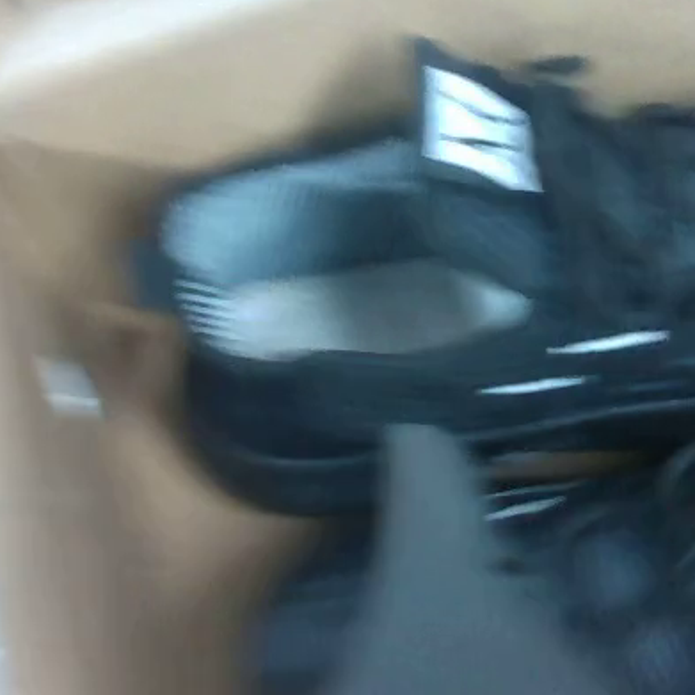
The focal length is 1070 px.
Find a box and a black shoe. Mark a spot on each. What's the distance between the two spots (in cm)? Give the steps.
Box: at (71, 73), depth ≈ 31.9 cm
Black shoe: at (569, 278), depth ≈ 29.6 cm
Gap across the image ≈ 15.3 cm
Depth gap = 31.9 - 29.6 = 2.3 cm
Straight-line distance = √(gap across the image² + depth gap²) = √(15.3² + 2.3²) = 15.5 cm
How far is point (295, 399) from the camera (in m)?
0.309
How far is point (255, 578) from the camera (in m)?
0.340
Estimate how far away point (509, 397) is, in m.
0.302
